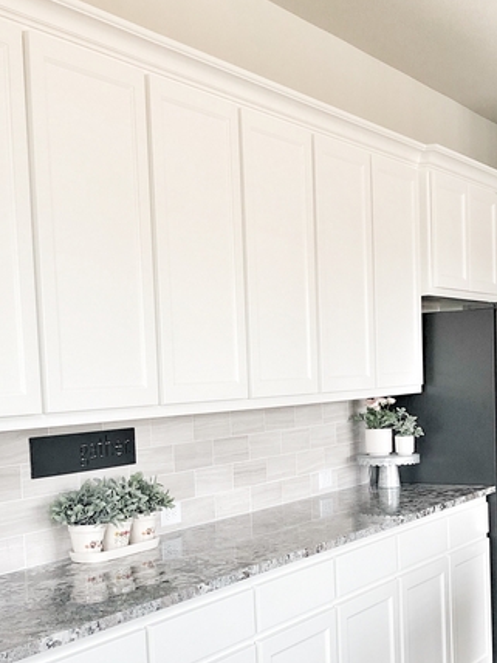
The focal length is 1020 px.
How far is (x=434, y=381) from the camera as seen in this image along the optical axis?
4.60 m

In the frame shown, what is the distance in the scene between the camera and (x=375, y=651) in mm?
3431

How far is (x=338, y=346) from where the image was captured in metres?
3.88

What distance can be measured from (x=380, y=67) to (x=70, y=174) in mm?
2747

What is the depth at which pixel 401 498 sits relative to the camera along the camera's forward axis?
415 centimetres

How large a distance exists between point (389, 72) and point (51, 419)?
3183 millimetres

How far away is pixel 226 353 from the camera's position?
3.25m

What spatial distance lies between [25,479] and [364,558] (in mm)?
1195

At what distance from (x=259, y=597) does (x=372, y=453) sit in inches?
66.1

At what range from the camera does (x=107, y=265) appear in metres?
2.78

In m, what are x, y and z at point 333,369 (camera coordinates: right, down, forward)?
(0.32, 0.15, 3.84)

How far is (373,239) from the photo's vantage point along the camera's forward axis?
4.17m

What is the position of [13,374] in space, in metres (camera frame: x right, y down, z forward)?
(-0.57, 0.10, 2.47)

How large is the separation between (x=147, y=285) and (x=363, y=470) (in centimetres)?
204

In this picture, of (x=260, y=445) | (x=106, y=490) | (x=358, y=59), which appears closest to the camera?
(x=106, y=490)

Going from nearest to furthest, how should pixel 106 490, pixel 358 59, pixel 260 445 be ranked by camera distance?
pixel 106 490 → pixel 260 445 → pixel 358 59

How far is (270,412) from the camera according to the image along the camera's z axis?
159 inches

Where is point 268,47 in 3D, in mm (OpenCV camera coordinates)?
(82, -1122, 4215)

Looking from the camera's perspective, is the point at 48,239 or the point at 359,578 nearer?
the point at 48,239

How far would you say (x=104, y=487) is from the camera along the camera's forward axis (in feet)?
9.86

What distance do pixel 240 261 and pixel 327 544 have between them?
0.96 metres

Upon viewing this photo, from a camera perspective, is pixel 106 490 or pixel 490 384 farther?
pixel 490 384

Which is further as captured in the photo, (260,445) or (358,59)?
(358,59)
